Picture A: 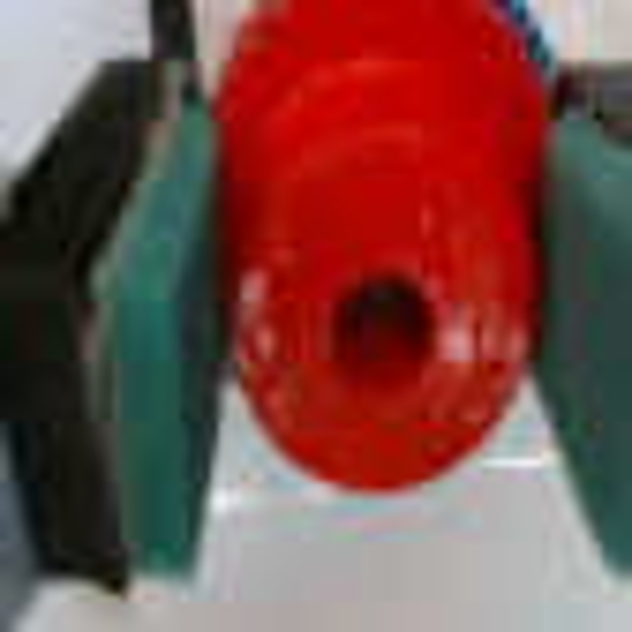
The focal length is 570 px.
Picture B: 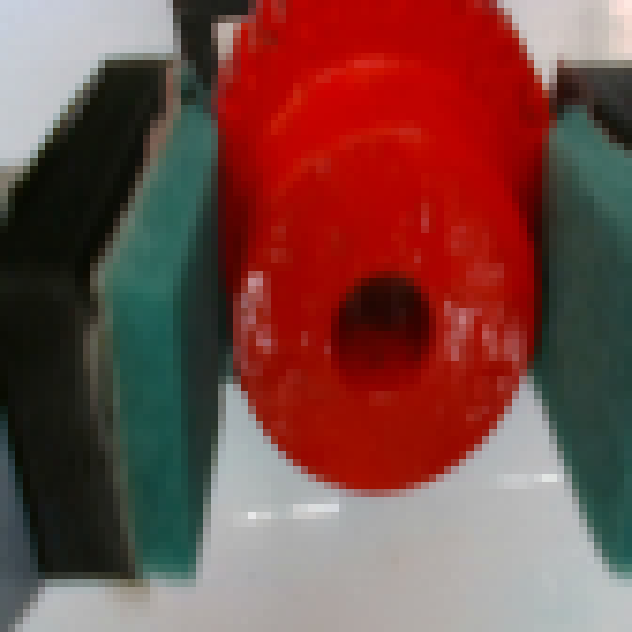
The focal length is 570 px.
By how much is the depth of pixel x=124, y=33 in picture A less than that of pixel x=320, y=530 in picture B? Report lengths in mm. 64
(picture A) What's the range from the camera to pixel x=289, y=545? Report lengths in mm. 369
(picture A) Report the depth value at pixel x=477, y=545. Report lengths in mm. 368
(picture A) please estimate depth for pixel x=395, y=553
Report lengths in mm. 370
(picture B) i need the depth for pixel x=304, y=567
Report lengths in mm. 386
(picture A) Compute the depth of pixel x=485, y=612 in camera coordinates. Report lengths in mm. 386
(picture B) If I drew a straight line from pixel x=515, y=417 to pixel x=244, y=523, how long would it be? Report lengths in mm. 197
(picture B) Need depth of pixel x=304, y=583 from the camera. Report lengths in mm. 390
